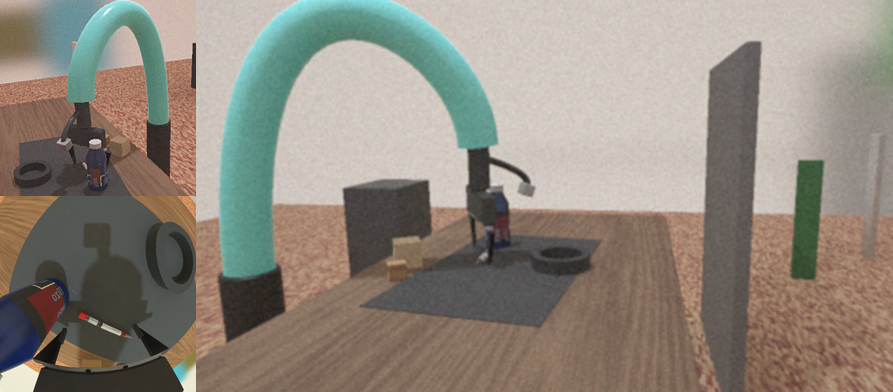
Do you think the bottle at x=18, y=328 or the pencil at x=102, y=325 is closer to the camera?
the bottle
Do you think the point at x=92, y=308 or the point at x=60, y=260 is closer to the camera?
the point at x=60, y=260
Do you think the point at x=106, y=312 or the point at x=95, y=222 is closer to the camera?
the point at x=95, y=222
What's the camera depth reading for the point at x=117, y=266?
4.1 in
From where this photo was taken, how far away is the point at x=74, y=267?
4.1 in
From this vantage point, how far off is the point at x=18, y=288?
4.4 in
